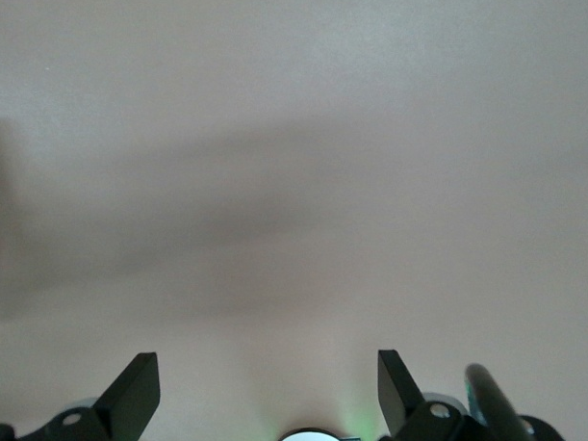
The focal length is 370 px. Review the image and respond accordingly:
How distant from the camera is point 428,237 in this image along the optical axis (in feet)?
1.753

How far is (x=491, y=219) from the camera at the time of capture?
0.520 metres

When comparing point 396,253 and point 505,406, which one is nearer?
point 505,406

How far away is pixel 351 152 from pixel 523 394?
1.660ft

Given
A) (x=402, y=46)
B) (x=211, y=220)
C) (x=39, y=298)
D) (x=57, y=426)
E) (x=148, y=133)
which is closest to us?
(x=57, y=426)

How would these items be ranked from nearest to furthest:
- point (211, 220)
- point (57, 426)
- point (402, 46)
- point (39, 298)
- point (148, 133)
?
point (57, 426) → point (402, 46) → point (148, 133) → point (211, 220) → point (39, 298)

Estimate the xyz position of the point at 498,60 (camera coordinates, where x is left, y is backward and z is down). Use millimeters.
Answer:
(-248, -450, -195)

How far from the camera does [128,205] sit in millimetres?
545

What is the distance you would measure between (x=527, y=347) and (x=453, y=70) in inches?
17.47

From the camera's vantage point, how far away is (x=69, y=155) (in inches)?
20.59

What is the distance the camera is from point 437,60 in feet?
1.491

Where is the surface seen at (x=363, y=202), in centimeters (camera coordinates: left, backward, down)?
(-9.7, -52.3, -2.5)

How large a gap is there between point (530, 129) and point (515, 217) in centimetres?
12.0

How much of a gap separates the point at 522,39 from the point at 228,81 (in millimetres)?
360

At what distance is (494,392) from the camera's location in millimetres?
125

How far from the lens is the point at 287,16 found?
44.8 cm

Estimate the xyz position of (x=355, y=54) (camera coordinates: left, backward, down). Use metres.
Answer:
(-0.076, -0.458, -0.205)

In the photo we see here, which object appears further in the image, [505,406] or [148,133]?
[148,133]

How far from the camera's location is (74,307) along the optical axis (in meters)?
0.615

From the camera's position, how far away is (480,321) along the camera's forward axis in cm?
57.7

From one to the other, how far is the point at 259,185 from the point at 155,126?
0.161 metres

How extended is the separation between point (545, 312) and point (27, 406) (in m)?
0.926

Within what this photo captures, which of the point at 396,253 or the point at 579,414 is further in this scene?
the point at 579,414
